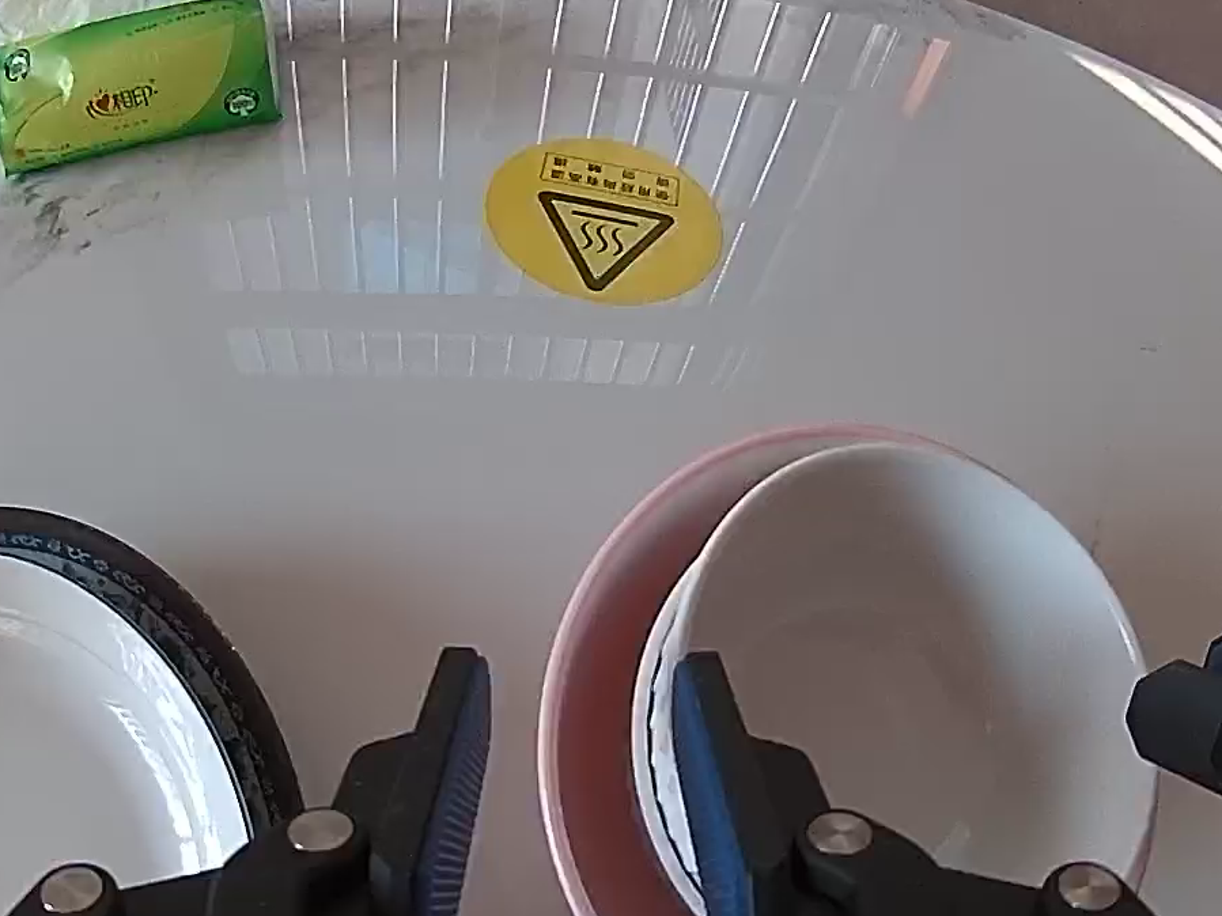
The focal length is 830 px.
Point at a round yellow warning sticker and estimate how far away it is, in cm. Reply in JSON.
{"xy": [594, 219], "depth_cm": 32.9}
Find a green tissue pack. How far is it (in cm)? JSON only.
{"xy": [142, 41], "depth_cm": 27.8}
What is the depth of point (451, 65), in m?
0.373
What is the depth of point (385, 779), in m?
0.091
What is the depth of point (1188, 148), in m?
0.497
